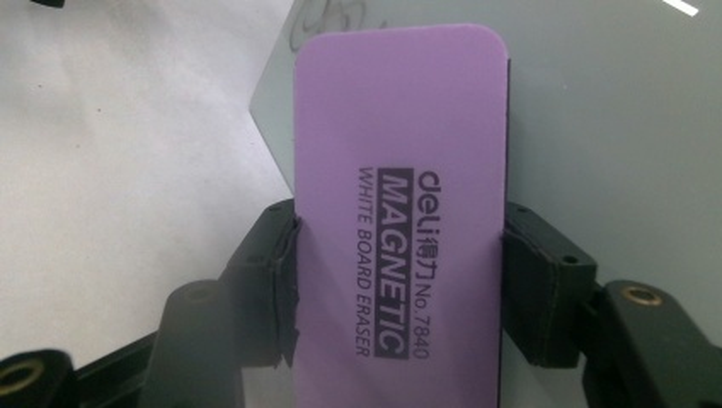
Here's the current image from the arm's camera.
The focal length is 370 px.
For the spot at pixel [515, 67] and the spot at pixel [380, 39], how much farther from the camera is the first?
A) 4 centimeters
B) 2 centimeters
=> B
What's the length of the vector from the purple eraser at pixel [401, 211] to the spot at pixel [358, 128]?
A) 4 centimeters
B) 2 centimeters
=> B
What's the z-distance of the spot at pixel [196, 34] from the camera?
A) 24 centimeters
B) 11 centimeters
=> A
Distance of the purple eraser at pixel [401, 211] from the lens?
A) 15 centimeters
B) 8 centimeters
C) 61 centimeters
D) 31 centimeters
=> B
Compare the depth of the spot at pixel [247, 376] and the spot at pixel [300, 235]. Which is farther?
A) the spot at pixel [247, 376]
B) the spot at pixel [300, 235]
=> A
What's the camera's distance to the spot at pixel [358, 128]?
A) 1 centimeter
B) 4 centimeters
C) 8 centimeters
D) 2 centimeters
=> C
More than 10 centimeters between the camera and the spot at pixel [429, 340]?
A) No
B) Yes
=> A
